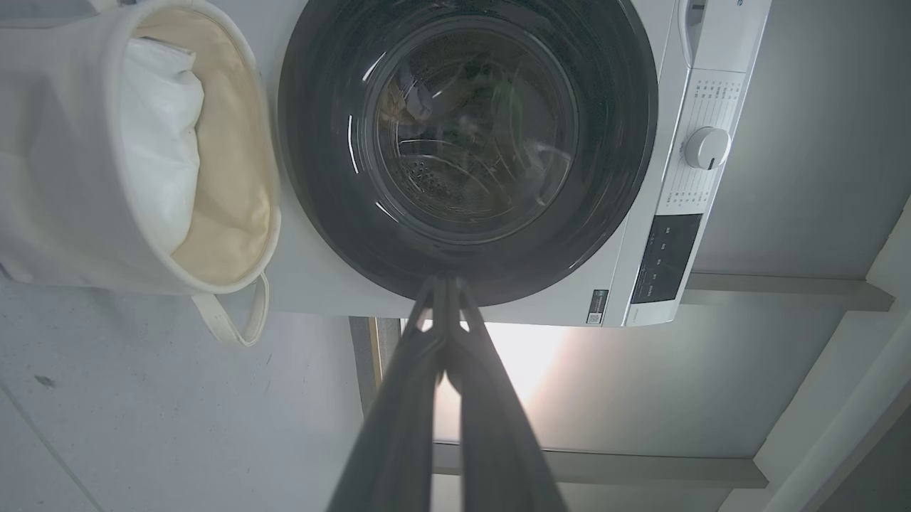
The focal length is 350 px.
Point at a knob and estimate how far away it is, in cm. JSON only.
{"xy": [706, 147], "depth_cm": 46.5}
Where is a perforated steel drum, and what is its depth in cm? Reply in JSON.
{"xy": [442, 178], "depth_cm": 53.3}
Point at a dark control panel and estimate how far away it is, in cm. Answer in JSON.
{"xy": [666, 249], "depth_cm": 53.7}
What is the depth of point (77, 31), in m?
0.243
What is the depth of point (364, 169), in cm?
51.3
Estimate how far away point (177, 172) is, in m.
0.462
